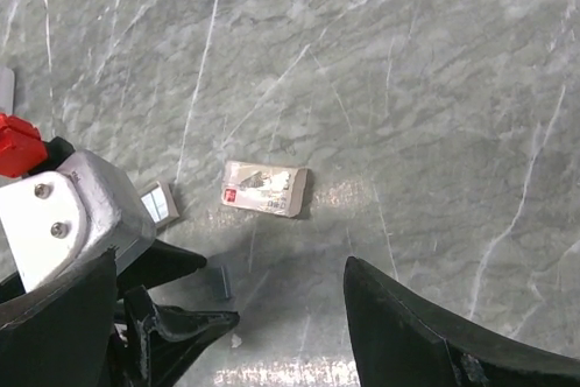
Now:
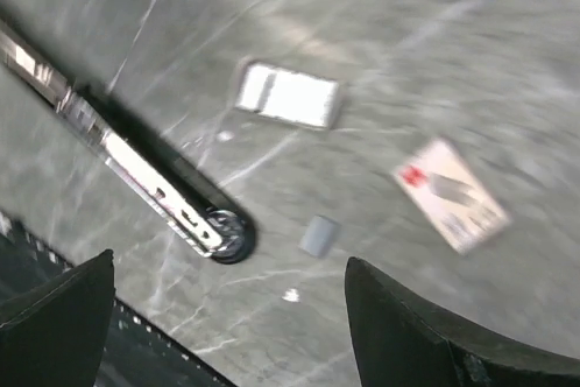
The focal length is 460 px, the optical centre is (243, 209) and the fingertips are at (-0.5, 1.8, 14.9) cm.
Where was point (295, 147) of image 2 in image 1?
[171, 239]
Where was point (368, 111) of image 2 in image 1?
[193, 183]
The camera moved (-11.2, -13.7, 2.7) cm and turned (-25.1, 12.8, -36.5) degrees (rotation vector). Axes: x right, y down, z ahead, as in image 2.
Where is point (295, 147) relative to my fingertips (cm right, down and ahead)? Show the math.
Same point in image 1: (171, 239)
Lens distortion: small
Corrected for the turn = (171, 239) rotated by (25.1, -12.8, 36.5) degrees = (119, -57)
Disparity in y = -57 - 147 = -204 px
Pixels from centre = -57 - 209 = -266 px
Depth = (focal length * move down - pixels from centre * move ahead) / disparity = (460 * (-13.7) - (-266) * 2.7) / (-204) = (-6302 - (-718.2)) / (-204) = -5583.8 / (-204) = 27.4 cm
Right of the camera = (x - centre x) * depth / focal length = (295 - 243) * 27.4 / 460 = 3.1 cm
Down from the camera = (y - centre y) * depth / focal length = (147 - 209) * 27.4 / 460 = -3.7 cm
Offset = (right, down, depth) - fingertips = (3.1, -3.7, 27.4) - (-0.5, 1.8, 14.9) = (3.6, -5.5, 12.5) cm
Between the fingers? no
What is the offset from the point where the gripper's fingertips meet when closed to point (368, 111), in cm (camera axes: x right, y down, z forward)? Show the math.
Same point in image 1: (193, 183)
Lens distortion: small
Corrected for the turn = (193, 183) rotated by (25.1, -12.8, 36.5) degrees = (178, -99)
Disparity in y = -99 - 111 = -210 px
Pixels from centre = -99 - 209 = -308 px
Depth = (focal length * move down - pixels from centre * move ahead) / disparity = (460 * (-13.7) - (-308) * 2.7) / (-210) = (-6302 - (-831.6)) / (-210) = -5470.4 / (-210) = 26.0 cm
Right of the camera = (x - centre x) * depth / focal length = (368 - 243) * 26.0 / 460 = 7.1 cm
Down from the camera = (y - centre y) * depth / focal length = (111 - 209) * 26.0 / 460 = -5.5 cm
Offset = (right, down, depth) - fingertips = (7.1, -5.5, 26.0) - (-0.5, 1.8, 14.9) = (7.6, -7.3, 11.1) cm
Between the fingers? no
